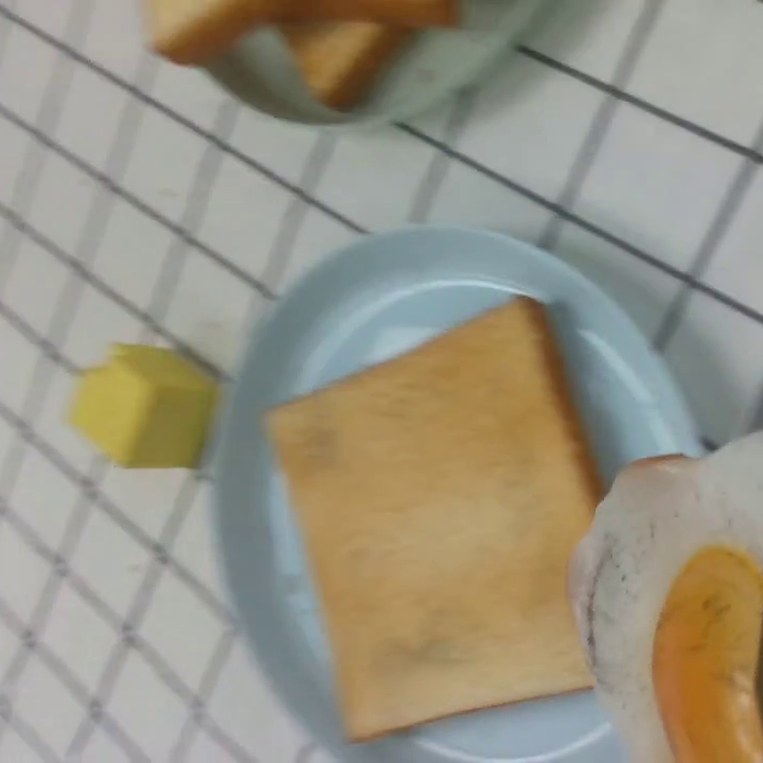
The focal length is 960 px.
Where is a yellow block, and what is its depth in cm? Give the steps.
Location: (142, 411)
Edge pixels: (128, 467), (158, 347)
Size in the image = √((158 - 128)² + (467 - 347)²) = 124 px
Physical size ≈ 4.6 cm
Depth = focal length · physical size / size in the image = 960 · 4.6 / 124 = 35.6 cm
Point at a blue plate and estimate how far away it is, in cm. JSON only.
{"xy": [410, 282], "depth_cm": 31.2}
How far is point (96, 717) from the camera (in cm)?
40.0
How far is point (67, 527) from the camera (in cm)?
40.7
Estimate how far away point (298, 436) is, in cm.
32.3
